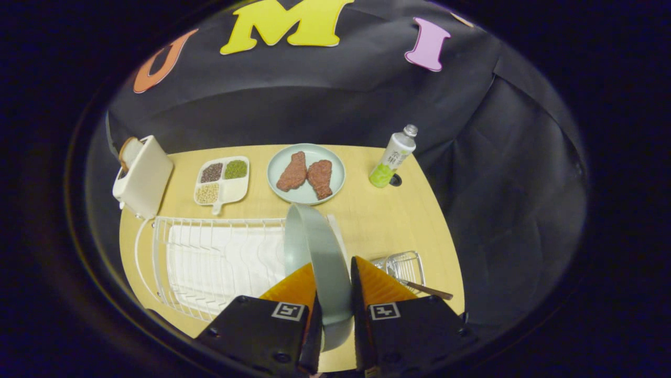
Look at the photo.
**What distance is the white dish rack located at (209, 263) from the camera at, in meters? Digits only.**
0.250

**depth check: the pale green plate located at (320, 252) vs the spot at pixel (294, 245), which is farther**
spot at pixel (294, 245)

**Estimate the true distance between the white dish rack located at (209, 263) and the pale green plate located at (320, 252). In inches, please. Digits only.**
13.2

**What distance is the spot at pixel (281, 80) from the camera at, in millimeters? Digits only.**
362

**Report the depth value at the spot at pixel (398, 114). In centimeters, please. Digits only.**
56.4

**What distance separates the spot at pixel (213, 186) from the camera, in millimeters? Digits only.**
370

